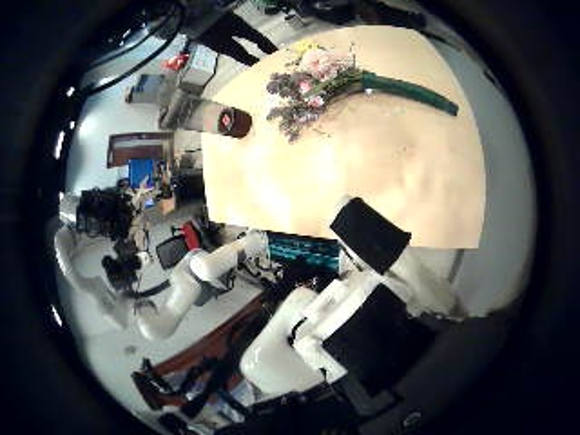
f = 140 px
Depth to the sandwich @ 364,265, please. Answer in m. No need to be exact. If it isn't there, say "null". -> null
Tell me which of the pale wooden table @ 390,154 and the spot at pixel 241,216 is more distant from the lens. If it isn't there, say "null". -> The spot at pixel 241,216.
